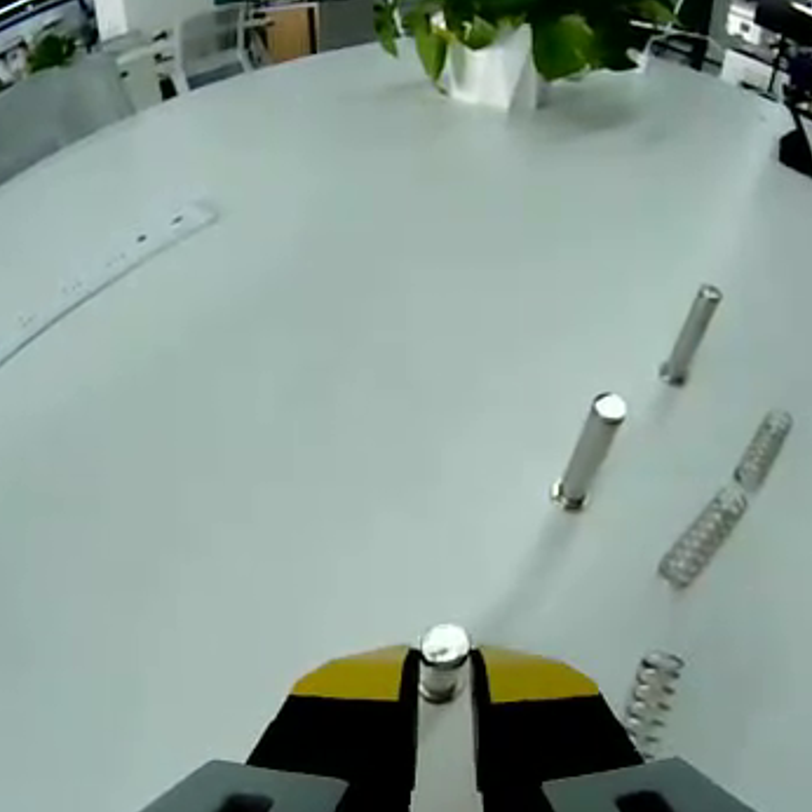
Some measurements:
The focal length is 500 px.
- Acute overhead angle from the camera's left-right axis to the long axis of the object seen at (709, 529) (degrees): 36
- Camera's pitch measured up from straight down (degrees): 41
